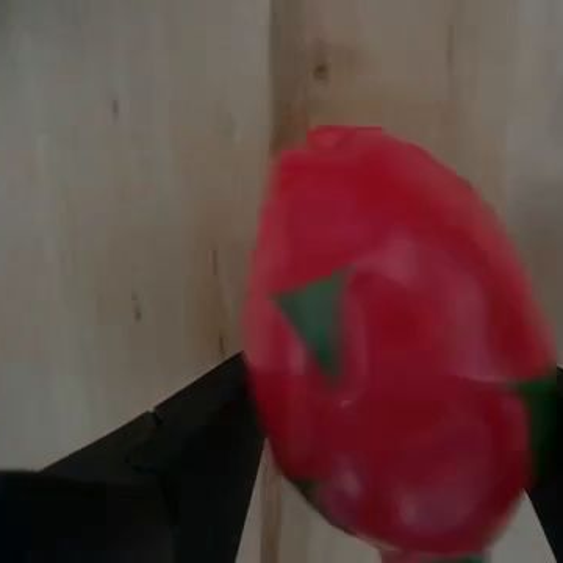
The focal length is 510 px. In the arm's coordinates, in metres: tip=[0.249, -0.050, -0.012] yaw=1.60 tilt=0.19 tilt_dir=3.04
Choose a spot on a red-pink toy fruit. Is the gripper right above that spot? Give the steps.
Red-pink toy fruit: at (390, 338)
Going straight down, the gripper lands at: (382, 374)
Offset right in the image ≈ -0.003 m
Offset up in the image ≈ 0.019 m
Image right, in the arm's axes = (cos(yaw), sin(yaw)) = (cos(1.60), sin(1.60)) = (-0.029, 1.000)
Image up, in the arm's axes = (-sin(yaw), cos(yaw)) = (-1.000, -0.029)
Move = offset right × image right + offset up × image up = -0.003 × (-0.029, 1.000) + 0.019 × (-1.000, -0.029) = (-0.019, -0.004) m
Target = tip + move = (0.249, -0.050) + (-0.019, -0.004) = (0.230, -0.054) m
Distance to move = √((-0.019)² + (-0.004)²) = 0.019 m
Lined up (within 0.02 m)? 0.019 < 0.02, so yes
